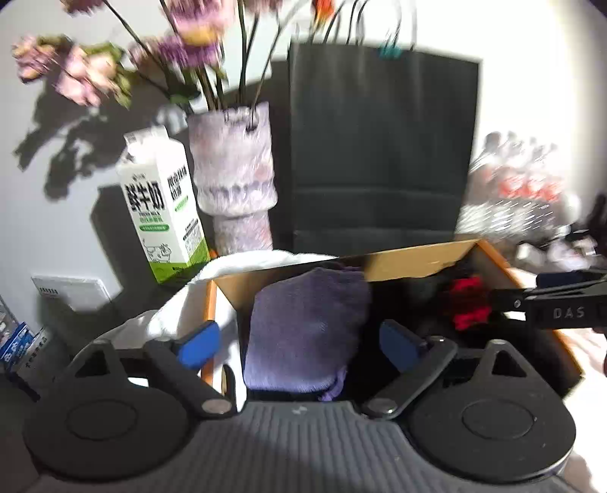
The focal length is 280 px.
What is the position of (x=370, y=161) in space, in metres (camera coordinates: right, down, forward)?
(0.089, -0.119, 0.347)

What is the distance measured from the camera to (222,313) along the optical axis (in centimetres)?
25.9

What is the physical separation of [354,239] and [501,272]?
0.21 meters

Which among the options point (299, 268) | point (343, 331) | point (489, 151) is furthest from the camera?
point (489, 151)

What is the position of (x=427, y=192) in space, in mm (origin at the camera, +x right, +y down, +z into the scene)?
(174, -84, 359)

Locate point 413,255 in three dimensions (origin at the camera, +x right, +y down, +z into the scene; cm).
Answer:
(12.5, 0.2, 30.0)

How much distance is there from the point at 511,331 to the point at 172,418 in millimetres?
299

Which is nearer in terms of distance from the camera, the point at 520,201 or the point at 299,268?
the point at 299,268

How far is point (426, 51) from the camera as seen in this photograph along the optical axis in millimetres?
260

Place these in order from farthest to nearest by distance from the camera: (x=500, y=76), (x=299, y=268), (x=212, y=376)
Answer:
1. (x=500, y=76)
2. (x=299, y=268)
3. (x=212, y=376)

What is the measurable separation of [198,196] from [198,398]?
14.55 inches

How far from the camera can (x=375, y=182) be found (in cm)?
36.1

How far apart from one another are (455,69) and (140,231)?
18.42 inches

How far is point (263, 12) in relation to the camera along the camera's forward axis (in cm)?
20.8

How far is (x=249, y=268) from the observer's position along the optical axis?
1.044ft

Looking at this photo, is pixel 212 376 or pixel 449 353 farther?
pixel 212 376

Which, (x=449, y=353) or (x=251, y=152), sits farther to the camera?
(x=251, y=152)

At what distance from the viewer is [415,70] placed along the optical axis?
277 millimetres

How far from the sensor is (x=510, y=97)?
13.55 inches

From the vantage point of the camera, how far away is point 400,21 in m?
0.30

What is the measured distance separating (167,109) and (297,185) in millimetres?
282

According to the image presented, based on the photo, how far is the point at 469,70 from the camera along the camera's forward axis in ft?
0.83

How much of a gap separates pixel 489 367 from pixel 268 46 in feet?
1.49
